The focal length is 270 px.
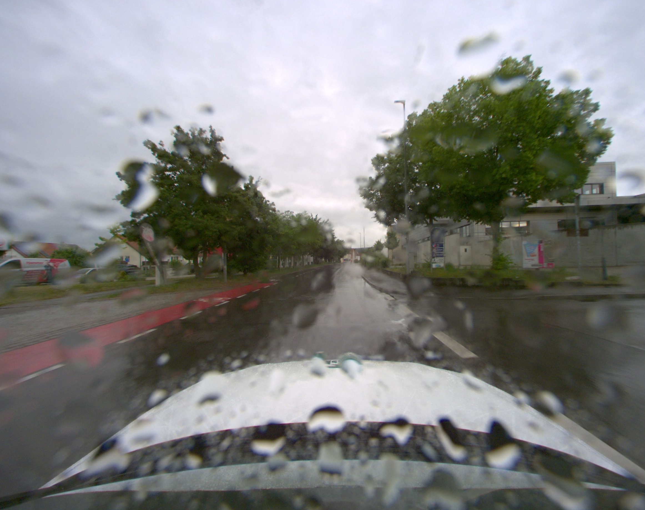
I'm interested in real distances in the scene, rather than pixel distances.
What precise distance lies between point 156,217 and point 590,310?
17662mm

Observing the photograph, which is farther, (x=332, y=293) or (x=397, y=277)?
(x=397, y=277)

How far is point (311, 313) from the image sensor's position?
25.1 feet

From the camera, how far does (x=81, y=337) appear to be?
18.5 ft

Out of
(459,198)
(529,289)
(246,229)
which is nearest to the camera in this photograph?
(529,289)

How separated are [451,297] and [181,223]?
1272 centimetres

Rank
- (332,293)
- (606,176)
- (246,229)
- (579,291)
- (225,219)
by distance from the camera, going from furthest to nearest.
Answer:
(606,176) → (246,229) → (225,219) → (332,293) → (579,291)

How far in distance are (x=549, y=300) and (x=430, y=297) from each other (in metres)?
3.48

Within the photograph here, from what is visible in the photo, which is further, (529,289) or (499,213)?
(499,213)

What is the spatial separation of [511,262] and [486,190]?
149 inches

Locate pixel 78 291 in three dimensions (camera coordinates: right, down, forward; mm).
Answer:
(-12139, 1806, 13948)

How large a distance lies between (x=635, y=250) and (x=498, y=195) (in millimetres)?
9371

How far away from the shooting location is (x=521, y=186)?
9.95 metres

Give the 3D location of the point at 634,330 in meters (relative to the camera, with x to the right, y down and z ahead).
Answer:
(5.41, 1.29, 4.42)

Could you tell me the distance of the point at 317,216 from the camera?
205 feet

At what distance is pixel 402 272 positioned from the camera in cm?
1752

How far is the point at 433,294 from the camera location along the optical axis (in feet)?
34.1

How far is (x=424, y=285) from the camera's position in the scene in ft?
41.5

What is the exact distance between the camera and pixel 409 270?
52.4 ft

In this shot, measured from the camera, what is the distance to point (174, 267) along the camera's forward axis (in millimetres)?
58667

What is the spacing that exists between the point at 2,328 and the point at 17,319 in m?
1.20

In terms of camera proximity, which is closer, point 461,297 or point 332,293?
point 461,297

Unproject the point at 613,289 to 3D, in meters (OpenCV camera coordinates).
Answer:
(8.83, 1.03, 7.76)
